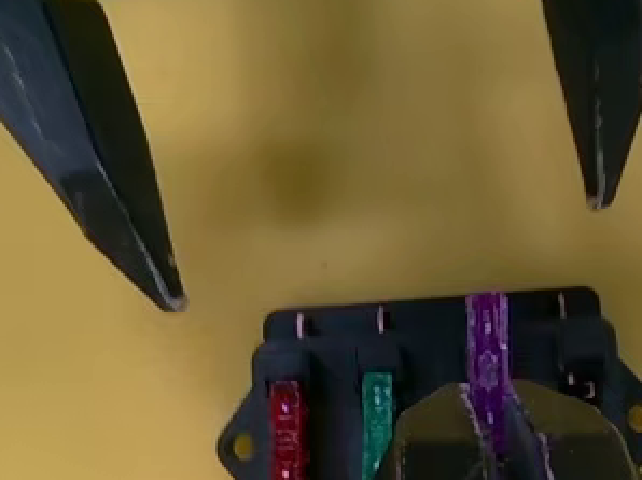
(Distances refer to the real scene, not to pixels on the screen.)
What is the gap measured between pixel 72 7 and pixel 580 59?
0.079 meters

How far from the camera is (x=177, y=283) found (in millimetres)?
138

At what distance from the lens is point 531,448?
0.075 meters

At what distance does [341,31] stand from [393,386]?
77 mm

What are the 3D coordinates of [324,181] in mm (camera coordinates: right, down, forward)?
(1, -12, 177)

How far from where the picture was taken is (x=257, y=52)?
7.24 inches

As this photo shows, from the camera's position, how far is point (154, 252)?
0.136 metres

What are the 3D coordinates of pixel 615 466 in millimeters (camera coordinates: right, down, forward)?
(26, 20, 70)

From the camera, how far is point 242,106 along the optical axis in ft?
0.597

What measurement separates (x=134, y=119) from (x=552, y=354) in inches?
3.23

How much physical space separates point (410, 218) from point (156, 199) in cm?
5.5

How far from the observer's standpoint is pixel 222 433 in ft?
0.518

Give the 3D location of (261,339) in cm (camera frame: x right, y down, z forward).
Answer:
(-1.2, 2.0, 17.2)

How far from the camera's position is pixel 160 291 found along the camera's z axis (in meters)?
0.136

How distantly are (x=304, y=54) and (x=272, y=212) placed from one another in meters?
0.034

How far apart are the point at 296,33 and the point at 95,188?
6.9cm

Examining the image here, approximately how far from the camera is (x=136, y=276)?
0.444 ft

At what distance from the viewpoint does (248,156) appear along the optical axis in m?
0.180
